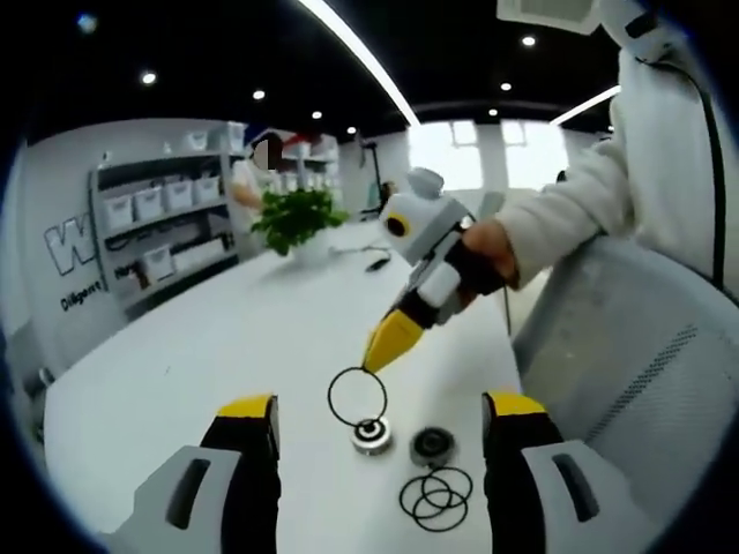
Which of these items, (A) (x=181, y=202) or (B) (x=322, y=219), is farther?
(A) (x=181, y=202)

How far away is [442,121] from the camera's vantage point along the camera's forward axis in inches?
164.91

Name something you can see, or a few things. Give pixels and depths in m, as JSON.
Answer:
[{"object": "wheels", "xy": [370, 434], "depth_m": 0.204}]

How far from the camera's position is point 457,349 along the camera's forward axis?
33.7 cm

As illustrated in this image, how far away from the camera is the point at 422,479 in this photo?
164mm

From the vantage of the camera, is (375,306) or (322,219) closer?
(375,306)

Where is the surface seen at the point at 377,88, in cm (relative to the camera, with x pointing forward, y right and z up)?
(323.4, 2.0, 334.1)

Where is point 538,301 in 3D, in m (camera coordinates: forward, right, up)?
(0.296, 0.232, -0.026)

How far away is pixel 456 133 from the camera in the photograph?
165.10 inches

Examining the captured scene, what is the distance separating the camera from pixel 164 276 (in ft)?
5.311

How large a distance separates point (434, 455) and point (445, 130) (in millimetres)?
5419

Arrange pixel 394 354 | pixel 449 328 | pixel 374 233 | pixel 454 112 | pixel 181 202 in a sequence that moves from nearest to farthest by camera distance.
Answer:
pixel 394 354 < pixel 449 328 < pixel 374 233 < pixel 181 202 < pixel 454 112

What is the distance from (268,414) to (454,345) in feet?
1.018

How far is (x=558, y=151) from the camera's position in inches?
139.54

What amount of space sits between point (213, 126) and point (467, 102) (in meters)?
4.137

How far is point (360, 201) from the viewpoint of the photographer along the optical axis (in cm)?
479.6

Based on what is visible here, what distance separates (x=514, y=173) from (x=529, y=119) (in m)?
1.383

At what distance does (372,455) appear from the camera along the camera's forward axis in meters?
0.198
